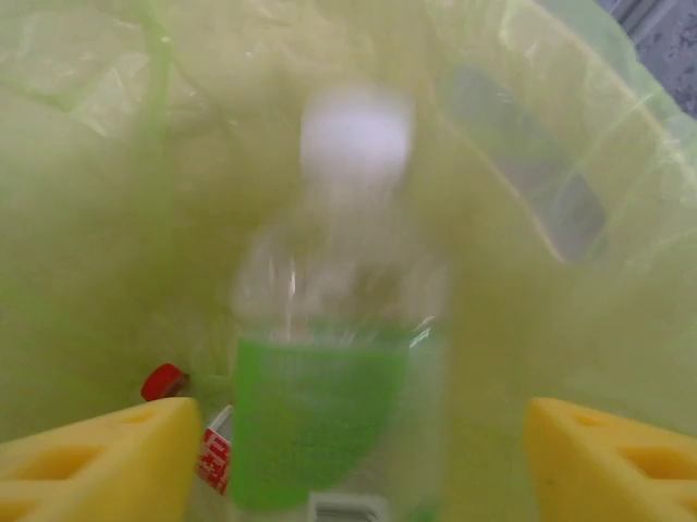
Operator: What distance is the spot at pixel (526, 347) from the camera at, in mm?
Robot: 173 millimetres
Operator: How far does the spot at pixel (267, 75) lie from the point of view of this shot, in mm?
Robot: 185 millimetres
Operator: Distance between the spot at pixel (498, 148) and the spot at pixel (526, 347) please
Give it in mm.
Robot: 80 millimetres
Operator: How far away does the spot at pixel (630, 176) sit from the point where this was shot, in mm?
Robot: 118 millimetres
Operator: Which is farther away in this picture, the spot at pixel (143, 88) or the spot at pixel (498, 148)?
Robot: the spot at pixel (143, 88)
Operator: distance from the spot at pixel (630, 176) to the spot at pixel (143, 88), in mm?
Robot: 184 millimetres
